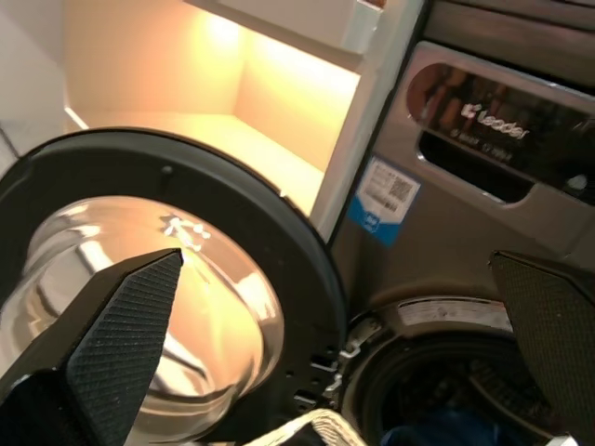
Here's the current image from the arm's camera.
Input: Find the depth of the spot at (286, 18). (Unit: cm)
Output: Around 33.4cm.
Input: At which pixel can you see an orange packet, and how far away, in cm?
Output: I don't see any orange packet in this image.
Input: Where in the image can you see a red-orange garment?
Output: I can't find the red-orange garment in this picture.
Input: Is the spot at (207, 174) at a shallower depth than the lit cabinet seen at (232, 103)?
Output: yes
